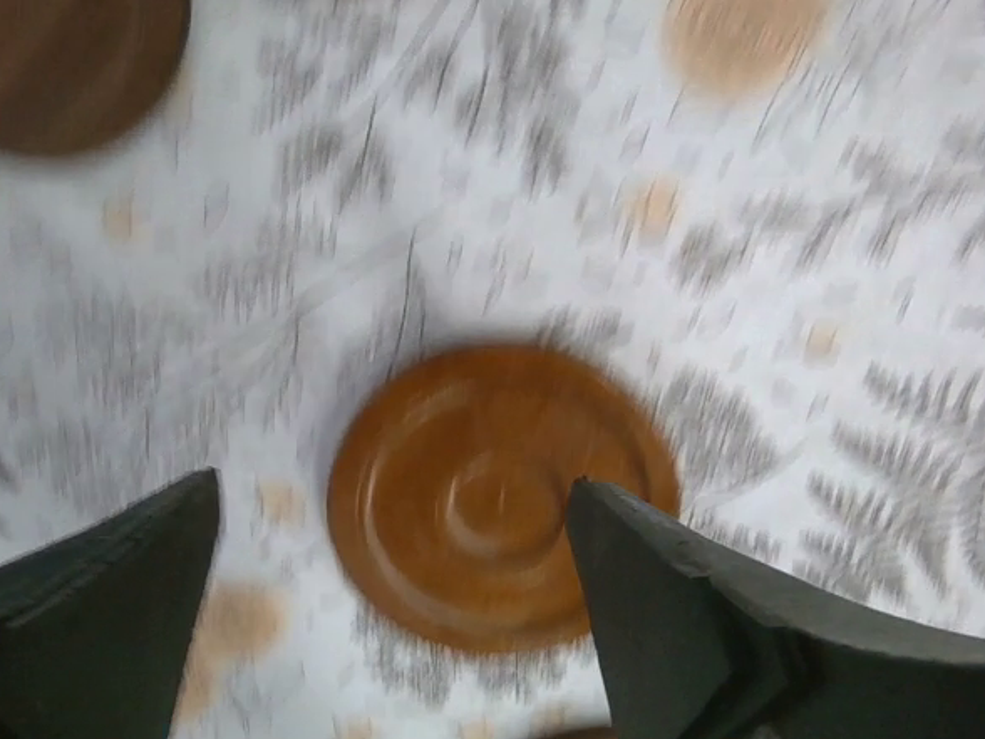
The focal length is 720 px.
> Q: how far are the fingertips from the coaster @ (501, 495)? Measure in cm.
About 8.4 centimeters from the coaster @ (501, 495).
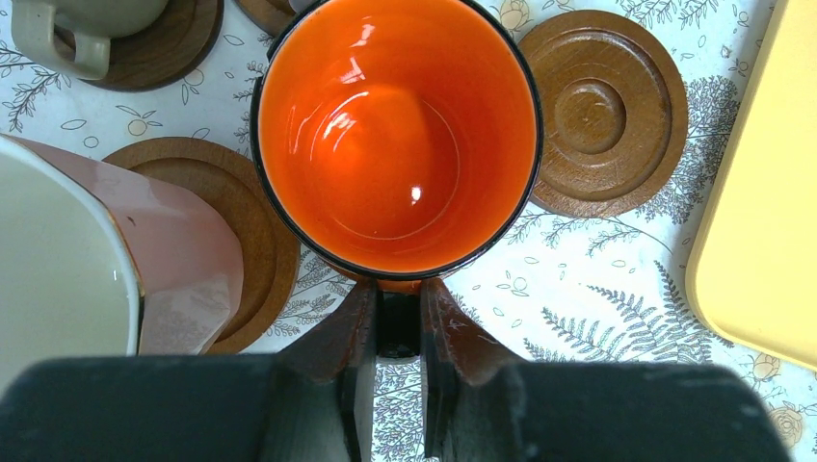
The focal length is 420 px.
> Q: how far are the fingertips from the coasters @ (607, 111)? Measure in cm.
About 15.8 centimeters from the coasters @ (607, 111).
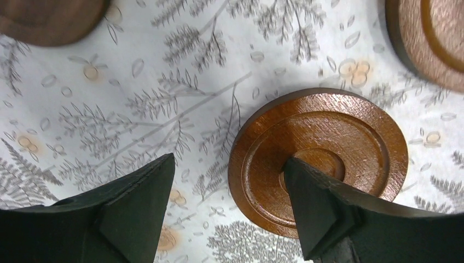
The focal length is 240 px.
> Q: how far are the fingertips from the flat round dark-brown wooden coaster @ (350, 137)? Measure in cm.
About 7.3 centimeters from the flat round dark-brown wooden coaster @ (350, 137).
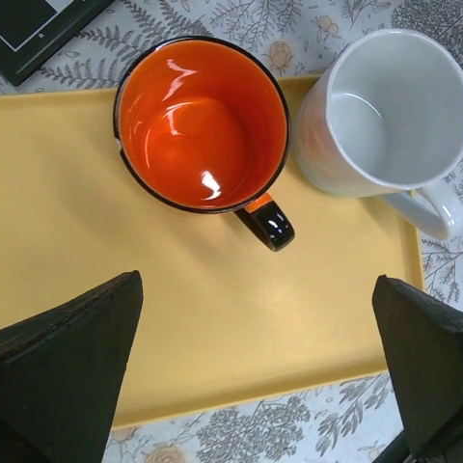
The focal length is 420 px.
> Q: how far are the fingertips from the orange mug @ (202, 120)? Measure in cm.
About 17.0 centimeters from the orange mug @ (202, 120).
